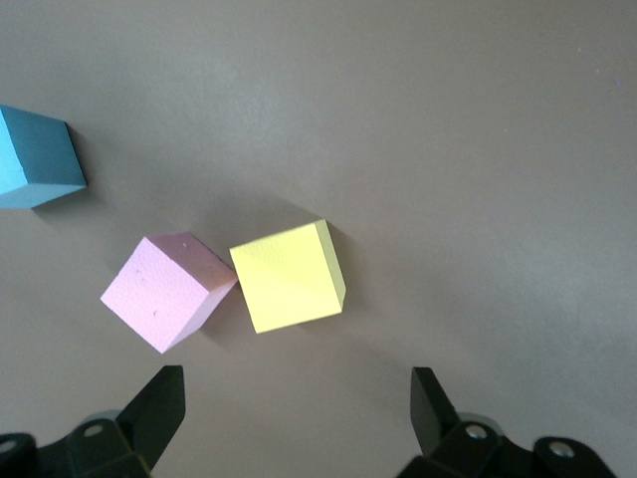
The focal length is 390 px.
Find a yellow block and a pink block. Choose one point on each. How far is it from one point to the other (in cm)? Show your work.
Yellow block: at (289, 271), depth ~ 25.2 cm
Pink block: at (171, 284), depth ~ 26.5 cm
Offset across the image ~ 8.3 cm
Depth offset = 26.5 - 25.2 = 1.3 cm
Distance = sqrt(offset across the image**2 + depth offset**2) = sqrt(8.3**2 + 1.3**2) = 8.4 cm
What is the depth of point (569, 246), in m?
0.288
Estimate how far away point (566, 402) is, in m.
0.298
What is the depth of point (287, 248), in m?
0.250
